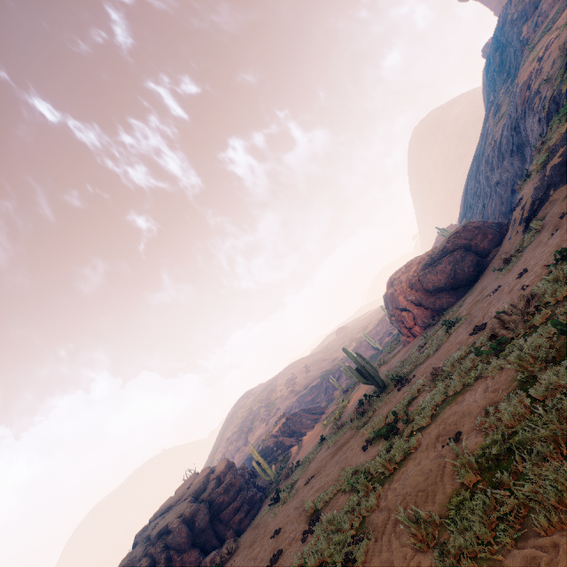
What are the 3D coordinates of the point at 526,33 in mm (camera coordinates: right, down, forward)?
(31203, -32112, 36375)

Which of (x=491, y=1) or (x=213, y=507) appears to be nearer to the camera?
(x=213, y=507)

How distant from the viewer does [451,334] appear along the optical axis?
12.4m

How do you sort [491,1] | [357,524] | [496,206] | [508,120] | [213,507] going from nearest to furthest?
[357,524], [213,507], [508,120], [496,206], [491,1]

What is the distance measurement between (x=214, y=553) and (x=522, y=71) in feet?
164

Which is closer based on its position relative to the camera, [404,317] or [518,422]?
[518,422]

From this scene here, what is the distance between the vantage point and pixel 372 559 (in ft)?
14.6

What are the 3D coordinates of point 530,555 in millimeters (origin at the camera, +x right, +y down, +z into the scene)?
(2200, 2429, 2527)

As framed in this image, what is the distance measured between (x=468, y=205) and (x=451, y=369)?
58.1 meters

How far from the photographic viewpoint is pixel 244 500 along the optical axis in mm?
18734

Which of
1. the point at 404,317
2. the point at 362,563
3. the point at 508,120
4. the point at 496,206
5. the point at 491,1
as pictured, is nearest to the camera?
the point at 362,563

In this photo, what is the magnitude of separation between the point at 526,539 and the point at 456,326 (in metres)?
11.3

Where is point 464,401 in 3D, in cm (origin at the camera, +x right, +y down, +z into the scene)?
(397, 259, 622)

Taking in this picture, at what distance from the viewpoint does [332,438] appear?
52.7 ft

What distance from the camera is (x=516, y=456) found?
11.3 ft

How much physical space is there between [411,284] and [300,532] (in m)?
18.0

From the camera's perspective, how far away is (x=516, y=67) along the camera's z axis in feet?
138

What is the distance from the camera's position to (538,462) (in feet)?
10.3

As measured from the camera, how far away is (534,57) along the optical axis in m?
27.5

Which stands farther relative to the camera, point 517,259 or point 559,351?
point 517,259

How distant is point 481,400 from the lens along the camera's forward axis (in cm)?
563

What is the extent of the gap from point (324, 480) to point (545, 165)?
19098 mm

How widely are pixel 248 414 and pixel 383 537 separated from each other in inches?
2979
